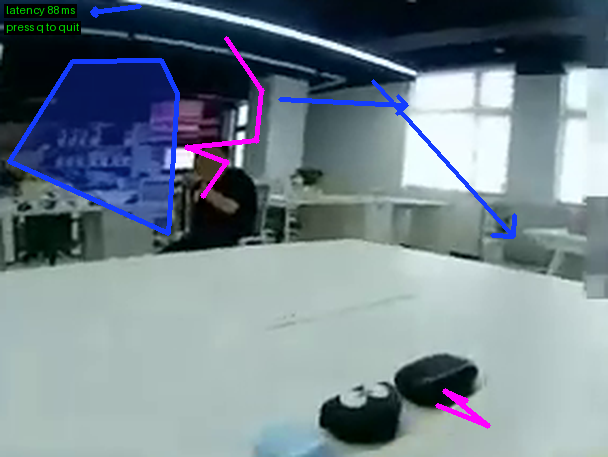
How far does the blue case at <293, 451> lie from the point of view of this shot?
0.28 meters

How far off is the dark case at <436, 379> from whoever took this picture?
0.38 meters

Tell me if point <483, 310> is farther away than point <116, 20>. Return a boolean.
false

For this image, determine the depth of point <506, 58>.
4.45 meters

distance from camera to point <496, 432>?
0.32 meters

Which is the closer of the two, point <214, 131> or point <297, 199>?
point <214, 131>

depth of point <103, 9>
3.86 meters

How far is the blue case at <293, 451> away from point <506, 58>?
5.17 meters

